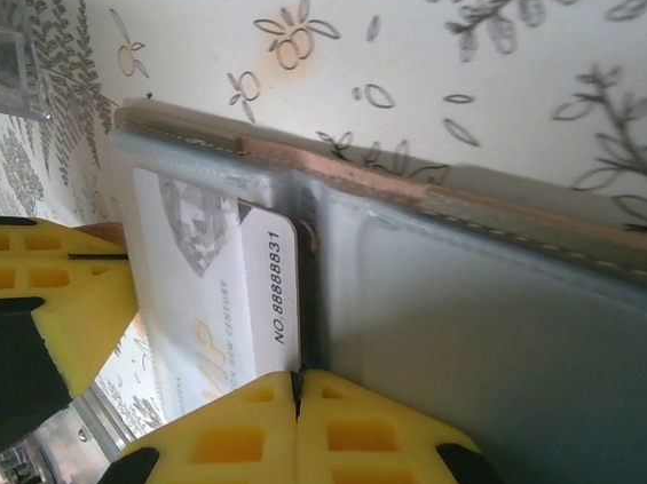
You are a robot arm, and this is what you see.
To place the white credit card at column 220, row 316 at the card holder at column 497, row 316, the robot would have to move it horizontally to the right in the image.
the depth move for the card holder at column 497, row 316 to reach the white credit card at column 220, row 316, relative to the camera, is farther
